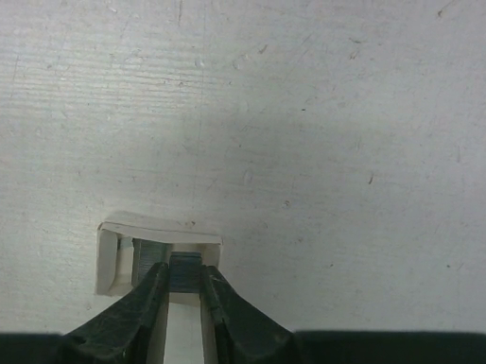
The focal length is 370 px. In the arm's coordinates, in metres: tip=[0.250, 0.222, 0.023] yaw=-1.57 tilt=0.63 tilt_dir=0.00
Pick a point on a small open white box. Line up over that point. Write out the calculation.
Small open white box: pixel (162, 233)
Spot straight below the gripper: (184, 271)
Gap right in the picture ~ -0.010 m
Gap up in the picture ~ 0.012 m
Picture right, in the arm's axes = (cos(yaw), sin(yaw)) = (cos(-1.57), sin(-1.57)) = (0.001, -1.000)
Picture up, in the arm's axes = (-sin(yaw), cos(yaw)) = (1.000, 0.001)
Move = gap right * picture right + gap up * picture up = -0.010 * (0.001, -1.000) + 0.012 * (1.000, 0.001) = (0.012, 0.010) m
Goal = tip + move = (0.250, 0.222) + (0.012, 0.010) = (0.262, 0.232) m
Distance to move = sqrt(0.012**2 + 0.010**2) = 0.016 m
Lined up before the move (within 0.02 m)? 0.016 < 0.02, so yes
